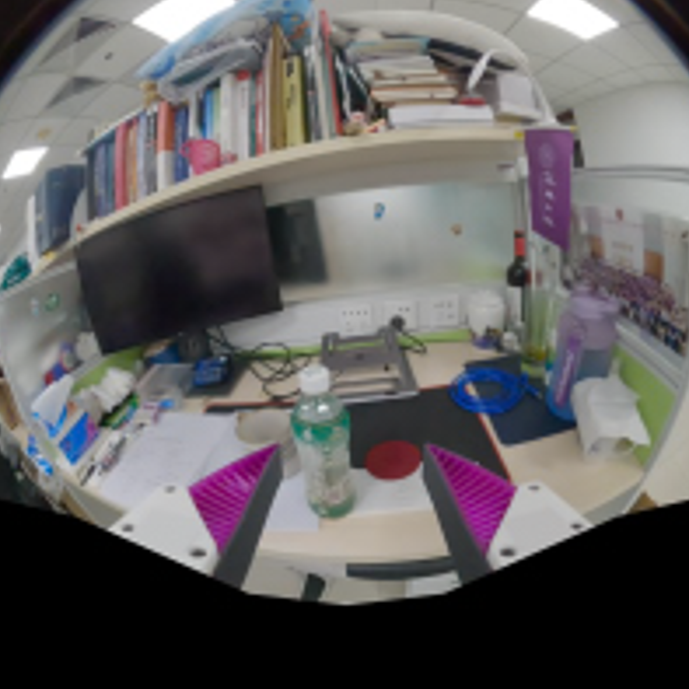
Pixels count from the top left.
<question>Give a pixel on the white desk, and its distance along the optical axis in cm.</question>
<answer>[375, 522], 34.9 centimetres</answer>
<question>I'd like the distance from the camera to the spot at [106, 442]. Answer in a sentence.</question>
<answer>It's roughly 51.4 centimetres from the lens.</answer>
